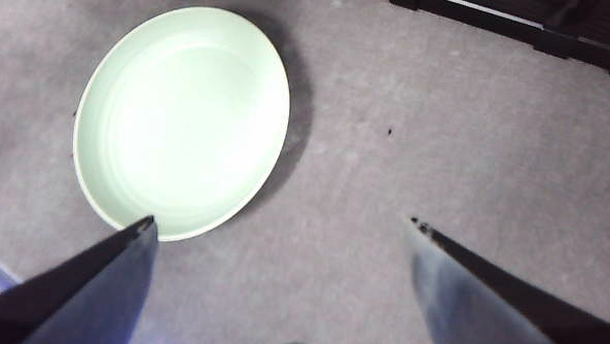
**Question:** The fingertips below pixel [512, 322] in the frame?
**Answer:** No.

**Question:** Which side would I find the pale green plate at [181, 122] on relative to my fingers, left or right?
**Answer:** The answer is left.

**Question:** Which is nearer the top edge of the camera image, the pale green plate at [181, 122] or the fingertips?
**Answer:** The pale green plate at [181, 122] is closer to the top edge than the fingertips.

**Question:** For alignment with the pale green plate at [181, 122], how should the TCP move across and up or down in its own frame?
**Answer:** To center the pale green plate at [181, 122] on the tool axis, the gripper moves 9.5 cm to the left and 6.2 cm down.

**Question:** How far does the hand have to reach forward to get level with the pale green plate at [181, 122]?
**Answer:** The pale green plate at [181, 122] is 28.2 cm ahead.

